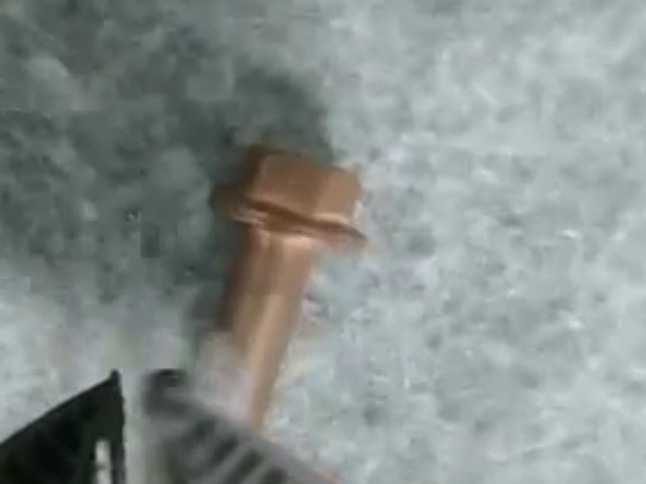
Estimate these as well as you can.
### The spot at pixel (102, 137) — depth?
Approx. 5.2 in

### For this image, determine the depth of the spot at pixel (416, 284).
Approx. 5.7 in

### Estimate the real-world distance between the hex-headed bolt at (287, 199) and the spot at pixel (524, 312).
Approx. 1.5 in

